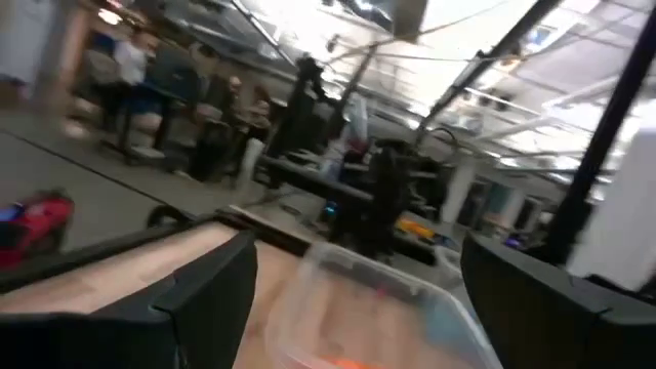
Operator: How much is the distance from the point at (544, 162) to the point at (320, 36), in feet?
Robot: 12.7
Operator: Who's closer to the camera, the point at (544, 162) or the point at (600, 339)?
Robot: point at (600, 339)
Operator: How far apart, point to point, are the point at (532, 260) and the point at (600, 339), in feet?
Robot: 0.1
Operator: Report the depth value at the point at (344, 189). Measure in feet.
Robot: 3.9
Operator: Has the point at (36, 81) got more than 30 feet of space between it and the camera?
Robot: no
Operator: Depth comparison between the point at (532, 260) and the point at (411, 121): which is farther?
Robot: point at (411, 121)
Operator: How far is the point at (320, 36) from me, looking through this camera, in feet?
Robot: 16.5
